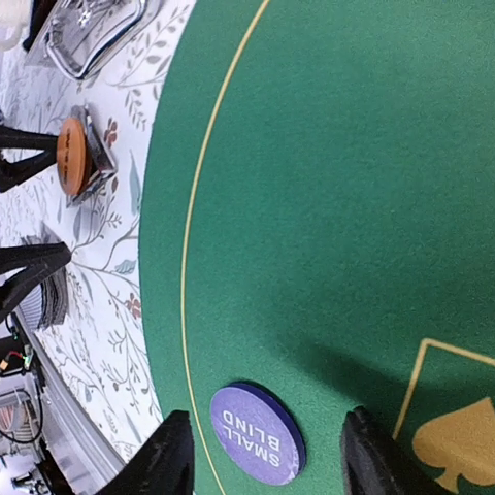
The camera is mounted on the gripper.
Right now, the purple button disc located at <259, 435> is 3.3 cm from the gripper tips.
